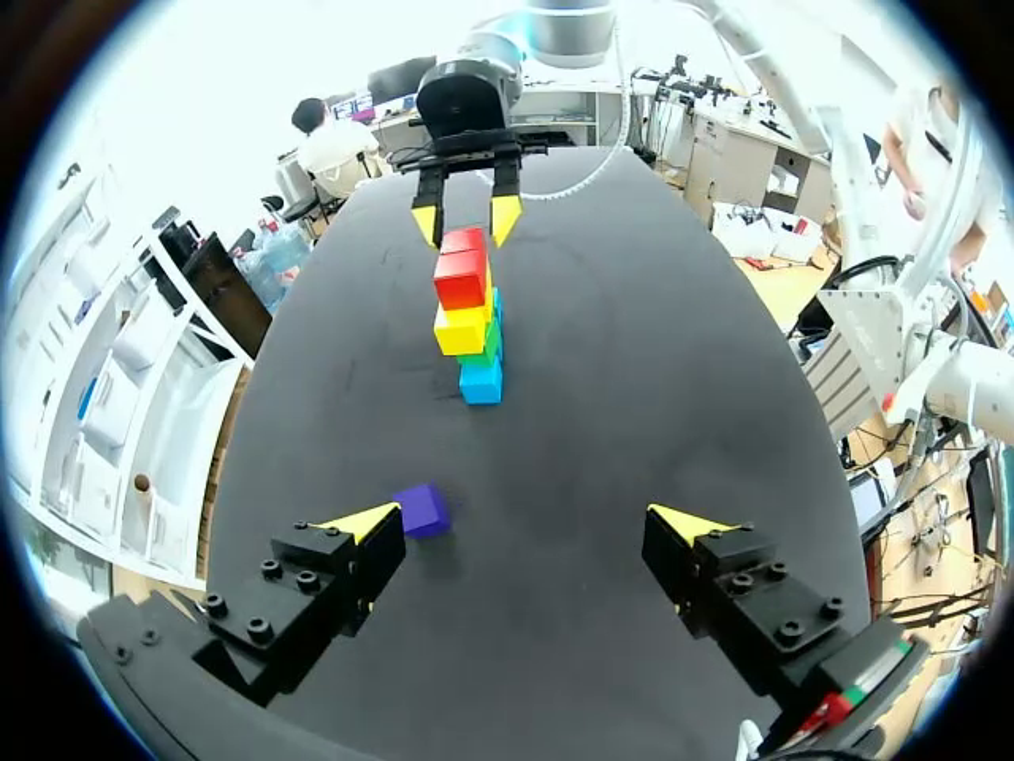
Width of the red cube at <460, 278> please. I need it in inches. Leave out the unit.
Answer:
1.3
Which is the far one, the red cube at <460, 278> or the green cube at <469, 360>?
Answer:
green cube
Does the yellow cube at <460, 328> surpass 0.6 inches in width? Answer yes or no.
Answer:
Yes
